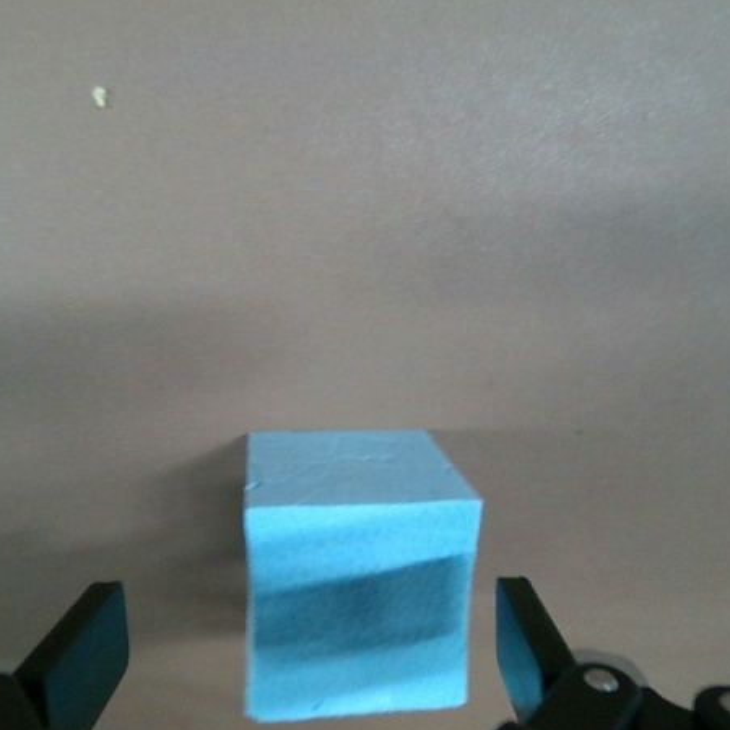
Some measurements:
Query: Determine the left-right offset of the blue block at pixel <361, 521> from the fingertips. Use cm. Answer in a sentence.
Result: The lateral shift required before the jaws line up with the blue block at pixel <361, 521> is 1.3cm right.
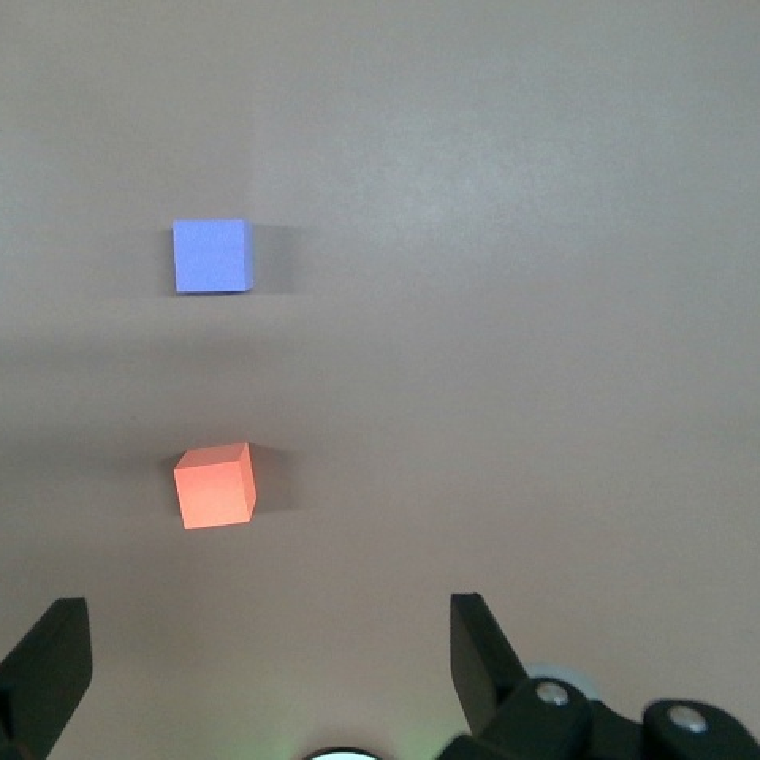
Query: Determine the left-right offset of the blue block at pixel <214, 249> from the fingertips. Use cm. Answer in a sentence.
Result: The lateral shift required before the jaws line up with the blue block at pixel <214, 249> is 6.8cm left.
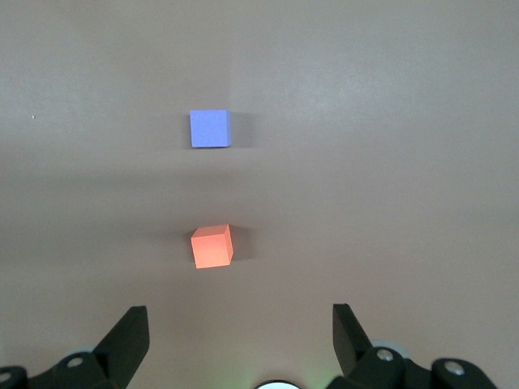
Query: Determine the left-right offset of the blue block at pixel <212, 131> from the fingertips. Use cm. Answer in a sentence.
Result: The lateral shift required before the jaws line up with the blue block at pixel <212, 131> is 6.8cm left.
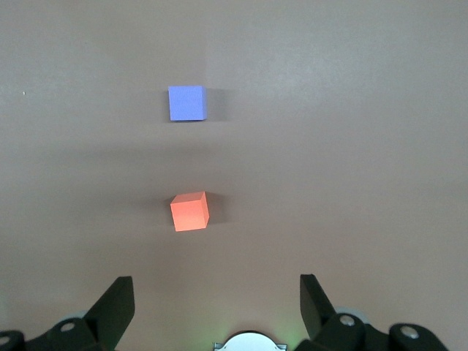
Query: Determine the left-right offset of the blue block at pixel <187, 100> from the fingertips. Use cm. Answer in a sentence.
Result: The lateral shift required before the jaws line up with the blue block at pixel <187, 100> is 7.2cm left.
